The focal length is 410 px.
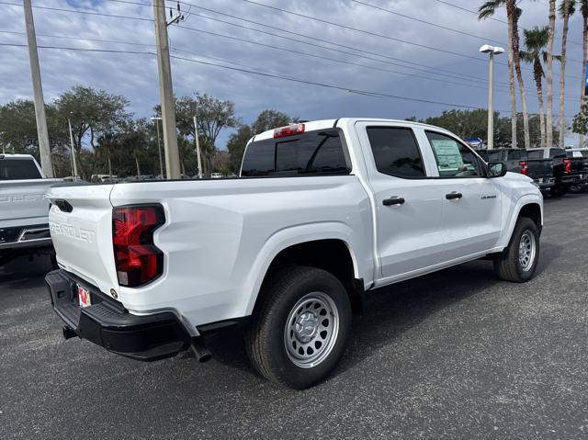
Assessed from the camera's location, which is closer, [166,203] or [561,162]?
[166,203]

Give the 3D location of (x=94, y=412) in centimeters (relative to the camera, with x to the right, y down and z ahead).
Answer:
(-129, 125, 267)

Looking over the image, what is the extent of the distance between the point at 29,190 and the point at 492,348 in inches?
219

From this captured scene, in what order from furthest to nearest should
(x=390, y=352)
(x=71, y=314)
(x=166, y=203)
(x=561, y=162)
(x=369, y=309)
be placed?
1. (x=561, y=162)
2. (x=369, y=309)
3. (x=390, y=352)
4. (x=71, y=314)
5. (x=166, y=203)

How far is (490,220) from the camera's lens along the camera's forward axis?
14.8 ft

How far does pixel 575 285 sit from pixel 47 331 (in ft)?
19.5

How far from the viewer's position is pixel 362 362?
10.6 feet

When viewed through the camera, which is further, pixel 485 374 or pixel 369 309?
pixel 369 309

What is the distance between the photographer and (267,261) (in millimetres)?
2547

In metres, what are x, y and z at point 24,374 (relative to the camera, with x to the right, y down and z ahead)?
(-2.12, 1.21, 3.25)

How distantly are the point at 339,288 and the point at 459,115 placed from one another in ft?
212

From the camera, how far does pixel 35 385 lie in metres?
3.07

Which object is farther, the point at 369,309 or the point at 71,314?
the point at 369,309

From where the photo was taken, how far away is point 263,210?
2.53 metres

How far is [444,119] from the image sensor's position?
60875 millimetres

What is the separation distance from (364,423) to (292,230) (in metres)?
1.25

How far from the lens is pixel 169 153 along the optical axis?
1366 cm

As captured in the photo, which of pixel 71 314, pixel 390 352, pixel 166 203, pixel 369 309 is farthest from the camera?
pixel 369 309

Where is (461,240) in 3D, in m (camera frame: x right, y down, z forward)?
(1.66, 0.20, 4.10)

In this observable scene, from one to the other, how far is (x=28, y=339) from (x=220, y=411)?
2458mm

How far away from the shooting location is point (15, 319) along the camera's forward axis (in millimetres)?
4559

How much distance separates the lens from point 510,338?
11.6ft

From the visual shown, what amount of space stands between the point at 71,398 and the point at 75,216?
1.29m
